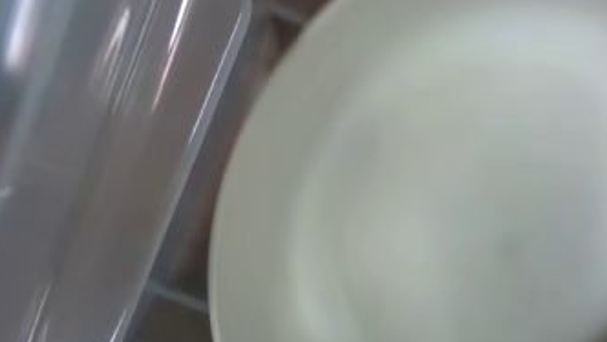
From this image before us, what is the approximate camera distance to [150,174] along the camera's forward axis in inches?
8.09

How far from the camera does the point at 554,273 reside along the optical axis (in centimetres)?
20.6

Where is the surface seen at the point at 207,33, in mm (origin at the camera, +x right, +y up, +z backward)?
(-32, 45, -201)

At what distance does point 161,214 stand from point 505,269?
12.1cm

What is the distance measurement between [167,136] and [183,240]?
3.7 centimetres

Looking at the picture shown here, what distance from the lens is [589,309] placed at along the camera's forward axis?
0.208 meters

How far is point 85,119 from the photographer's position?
201mm

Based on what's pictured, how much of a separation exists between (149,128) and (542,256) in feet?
0.468

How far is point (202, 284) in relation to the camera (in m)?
0.212

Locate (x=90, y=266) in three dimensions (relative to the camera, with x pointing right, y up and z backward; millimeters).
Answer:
(-75, -34, -207)

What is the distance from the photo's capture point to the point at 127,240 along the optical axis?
0.681 feet

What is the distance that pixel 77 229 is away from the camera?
205 mm

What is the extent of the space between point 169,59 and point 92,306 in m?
0.091

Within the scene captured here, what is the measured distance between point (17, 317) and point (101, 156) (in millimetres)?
66

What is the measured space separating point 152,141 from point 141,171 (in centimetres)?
1.1

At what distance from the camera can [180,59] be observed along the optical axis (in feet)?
0.661

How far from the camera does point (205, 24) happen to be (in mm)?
201

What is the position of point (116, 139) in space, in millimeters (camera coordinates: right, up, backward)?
(-64, 10, -203)
